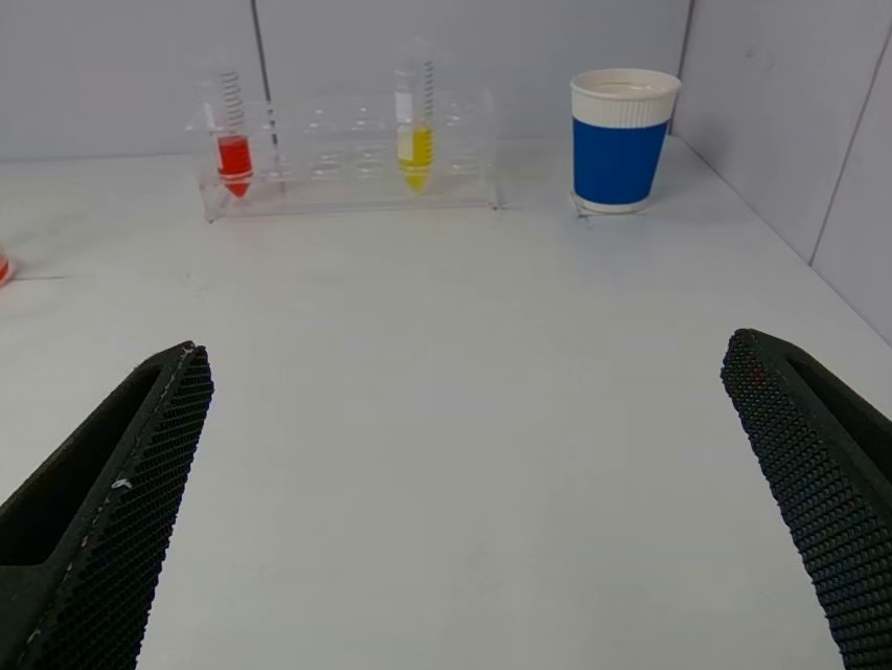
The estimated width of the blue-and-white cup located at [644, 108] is 6 cm.
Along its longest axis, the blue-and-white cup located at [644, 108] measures 11 cm.
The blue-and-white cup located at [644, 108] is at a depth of 47 cm.
